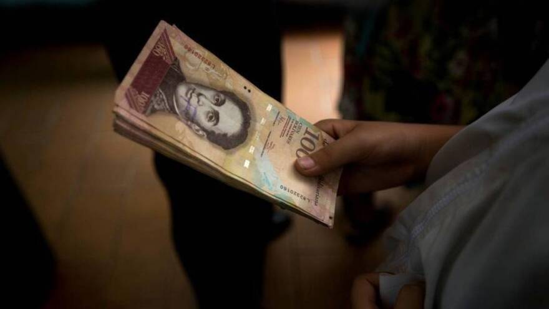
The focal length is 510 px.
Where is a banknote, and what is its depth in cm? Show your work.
Location: (221, 124)
Endpoints: (133, 66), (335, 201)
Span in pixels = sqrt((335 - 133)**2 + (201 - 66)**2) = 243 px
Real span ~ 15.2 cm
Depth = focal length * real span / span in pixels = 510 * 15.2 / 243 = 31.9 cm
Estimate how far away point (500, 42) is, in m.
0.440
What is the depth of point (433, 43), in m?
0.464
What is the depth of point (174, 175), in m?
0.402
